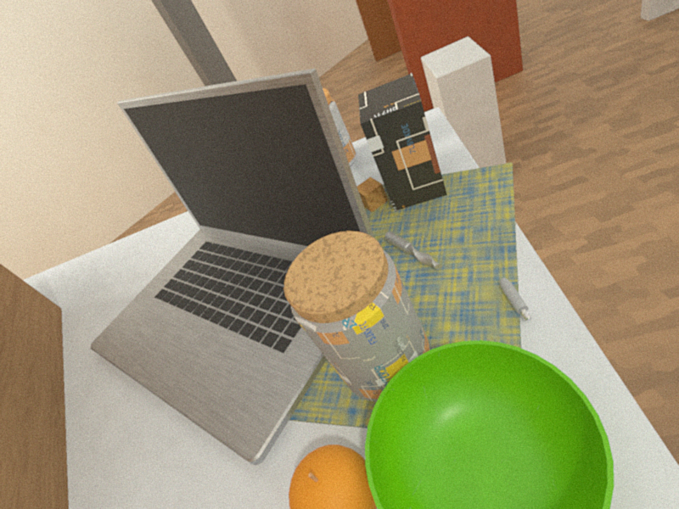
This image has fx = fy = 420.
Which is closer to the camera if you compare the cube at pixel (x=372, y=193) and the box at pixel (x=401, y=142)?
the box
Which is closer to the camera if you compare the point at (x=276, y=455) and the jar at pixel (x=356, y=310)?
the jar at pixel (x=356, y=310)
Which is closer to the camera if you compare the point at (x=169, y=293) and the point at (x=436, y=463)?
the point at (x=436, y=463)
